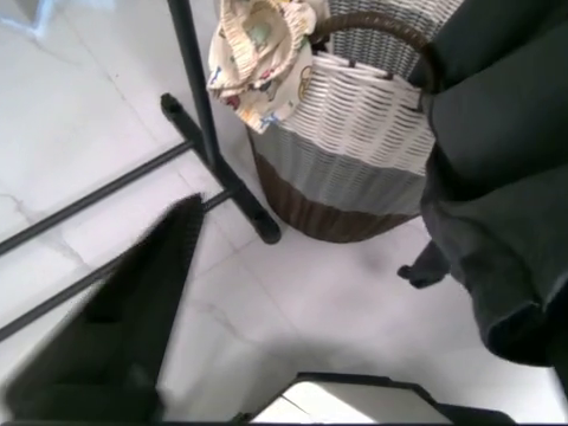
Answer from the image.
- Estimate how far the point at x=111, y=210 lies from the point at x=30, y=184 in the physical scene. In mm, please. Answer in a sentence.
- The 3D distance between the point at x=30, y=184 and the point at x=111, y=210 comes to 173 mm.
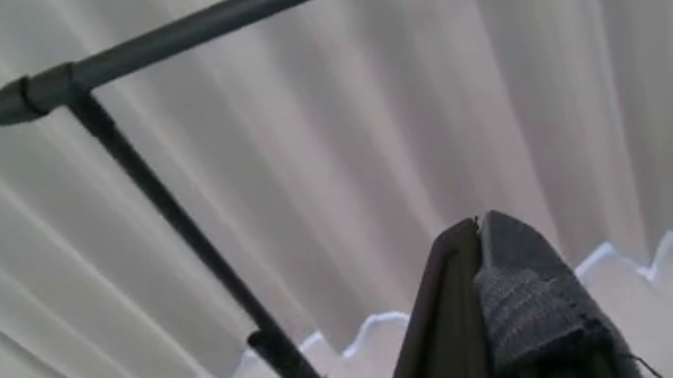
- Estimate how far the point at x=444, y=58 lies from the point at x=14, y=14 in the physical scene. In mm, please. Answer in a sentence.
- The 3D distance between the point at x=14, y=14 and the point at x=444, y=58 comes to 770 mm.
